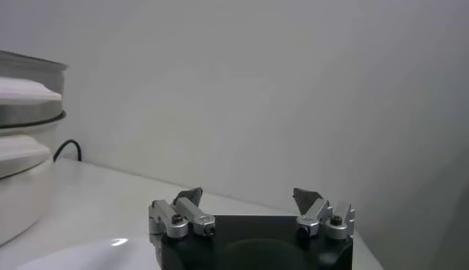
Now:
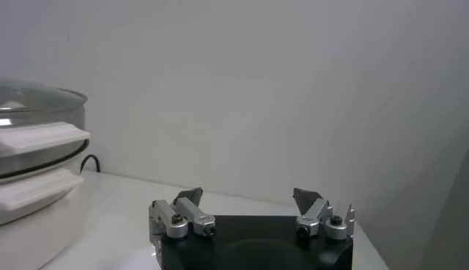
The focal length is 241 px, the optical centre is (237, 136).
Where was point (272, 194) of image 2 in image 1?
[266, 196]
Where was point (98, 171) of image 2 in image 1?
[79, 160]
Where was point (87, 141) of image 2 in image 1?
[63, 113]
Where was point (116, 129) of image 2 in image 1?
[103, 115]
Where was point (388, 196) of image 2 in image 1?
[390, 204]
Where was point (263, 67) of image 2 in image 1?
[263, 57]
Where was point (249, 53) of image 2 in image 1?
[250, 43]
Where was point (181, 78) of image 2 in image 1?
[176, 64]
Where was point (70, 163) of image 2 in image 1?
[38, 133]
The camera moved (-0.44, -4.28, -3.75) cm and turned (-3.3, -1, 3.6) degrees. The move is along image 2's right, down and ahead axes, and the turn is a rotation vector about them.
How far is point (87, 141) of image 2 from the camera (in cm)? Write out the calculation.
Match in image 1: (63, 113)
Lens distortion: small
Without the rotation = (63, 113) rotated by (3.3, 1, -3.6) degrees = (67, 110)
Disparity in y = 110 - 141 = -31 px
Pixels from centre = 110 - 136 = -26 px
Depth = (focal length · move down - pixels from centre · move ahead) / disparity = (241 · (-4.28) - (-26) · (-3.75)) / (-31) = (-1031.48 - 97.5) / (-31) = -1128.98 / (-31) = 36.4 cm
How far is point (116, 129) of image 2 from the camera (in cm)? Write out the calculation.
Match in image 1: (103, 115)
Lens distortion: small
Without the rotation = (103, 115) rotated by (3.3, 1, -3.6) degrees = (106, 110)
Disparity in y = 110 - 129 = -19 px
Pixels from centre = 110 - 136 = -26 px
Depth = (focal length · move down - pixels from centre · move ahead) / disparity = (241 · (-4.28) - (-26) · (-3.75)) / (-19) = (-1031.48 - 97.5) / (-19) = -1128.98 / (-19) = 59.4 cm
